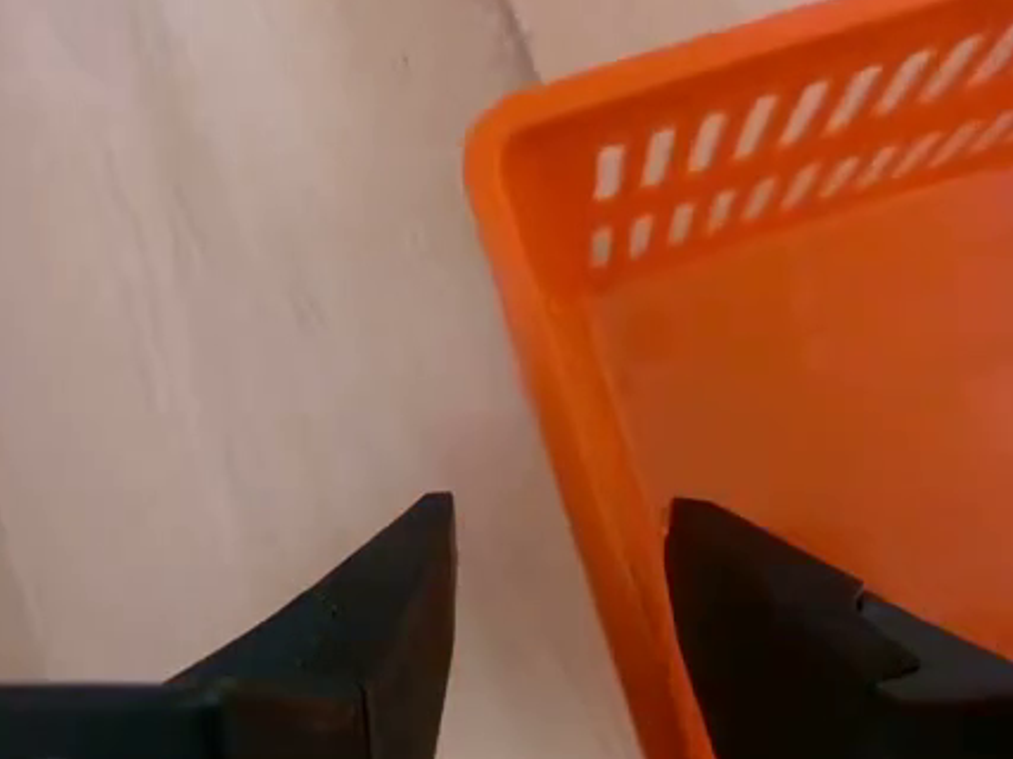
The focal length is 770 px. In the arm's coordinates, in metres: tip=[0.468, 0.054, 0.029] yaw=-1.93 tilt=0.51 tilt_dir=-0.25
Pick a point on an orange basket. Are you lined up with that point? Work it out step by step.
Orange basket: at (883, 364)
Spot straight below the gripper: (574, 522)
Gap right in the image ≈ 0.059 m
Gap up in the image ≈ 0.028 m
Image right, in the arm's axes = (cos(yaw), sin(yaw)) = (cos(-1.93), sin(-1.93)) = (-0.352, -0.936)
Image up, in the arm's axes = (-sin(yaw), cos(yaw)) = (0.936, -0.352)
Move = gap right × image right + gap up × image up = 0.059 × (-0.352, -0.936) + 0.028 × (0.936, -0.352) = (0.005, -0.065) m
New position = tip + move = (0.468, 0.054) + (0.005, -0.065) = (0.473, -0.011) m
Length of the move = √(0.005² + (-0.065)²) = 0.065 m
Lined up (within 0.02 m)? 0.065 ≥ 0.02, so no
